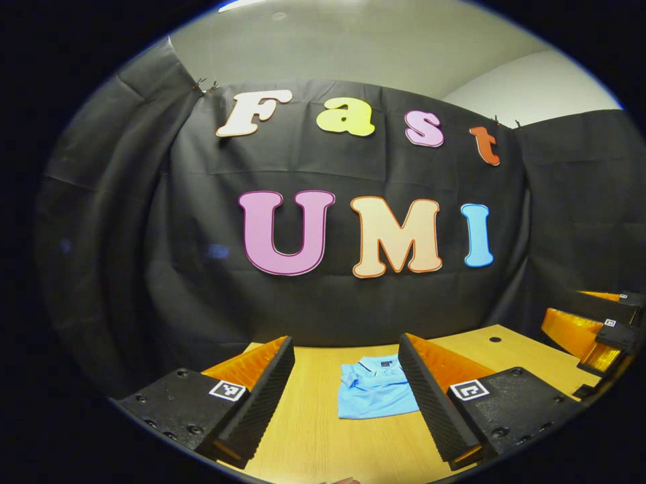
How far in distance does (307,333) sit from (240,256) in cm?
38.0

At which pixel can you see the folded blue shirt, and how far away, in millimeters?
[376, 396], 374 millimeters

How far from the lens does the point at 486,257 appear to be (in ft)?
2.214

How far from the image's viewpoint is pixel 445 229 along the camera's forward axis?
2.219 feet

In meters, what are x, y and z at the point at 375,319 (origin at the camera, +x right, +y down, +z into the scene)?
(0.181, 0.312, 0.696)

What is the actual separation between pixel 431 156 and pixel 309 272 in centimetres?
68.7

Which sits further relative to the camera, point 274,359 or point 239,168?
point 239,168

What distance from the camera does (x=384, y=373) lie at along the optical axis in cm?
47.5

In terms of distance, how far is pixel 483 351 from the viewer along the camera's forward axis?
46.9cm

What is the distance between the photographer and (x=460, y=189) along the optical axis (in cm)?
69.9

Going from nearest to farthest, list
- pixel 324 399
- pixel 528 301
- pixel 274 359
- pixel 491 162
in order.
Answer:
1. pixel 274 359
2. pixel 324 399
3. pixel 528 301
4. pixel 491 162

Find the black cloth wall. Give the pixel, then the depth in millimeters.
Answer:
(349,295), 687 millimeters

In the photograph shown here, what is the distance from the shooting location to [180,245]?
664 millimetres

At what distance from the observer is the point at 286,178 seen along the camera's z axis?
68.6 centimetres

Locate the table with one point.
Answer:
[315,437]

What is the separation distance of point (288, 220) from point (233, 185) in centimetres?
24.6

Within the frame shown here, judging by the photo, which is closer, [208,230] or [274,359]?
[274,359]

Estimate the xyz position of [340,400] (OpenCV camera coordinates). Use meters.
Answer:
(0.026, 0.431, 0.382)

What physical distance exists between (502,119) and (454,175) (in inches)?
30.33

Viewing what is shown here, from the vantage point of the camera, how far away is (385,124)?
74.2 centimetres
